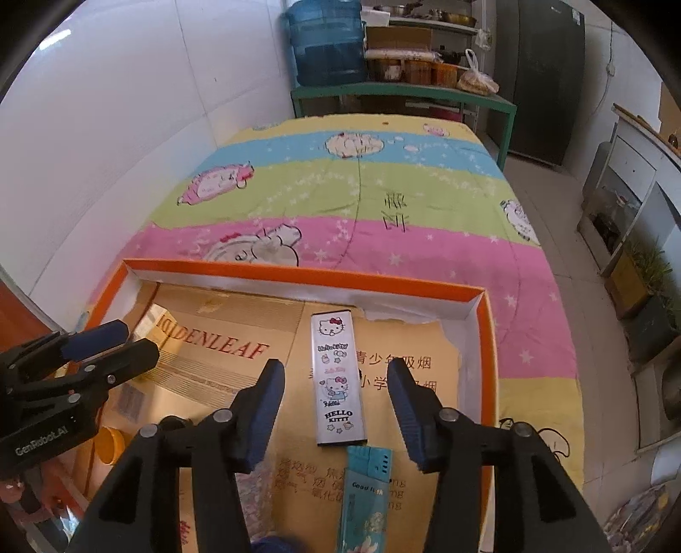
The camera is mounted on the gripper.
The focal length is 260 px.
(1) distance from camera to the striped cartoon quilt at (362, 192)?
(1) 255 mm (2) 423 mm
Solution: 1
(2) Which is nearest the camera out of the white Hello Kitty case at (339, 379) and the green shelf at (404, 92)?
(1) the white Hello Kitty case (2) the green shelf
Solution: 1
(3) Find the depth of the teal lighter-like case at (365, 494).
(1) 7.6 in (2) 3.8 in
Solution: 2
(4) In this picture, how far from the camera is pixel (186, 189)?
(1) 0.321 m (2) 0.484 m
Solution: 1
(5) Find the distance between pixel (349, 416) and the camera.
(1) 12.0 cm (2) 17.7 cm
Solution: 1
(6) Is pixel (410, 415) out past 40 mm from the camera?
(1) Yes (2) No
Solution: 1
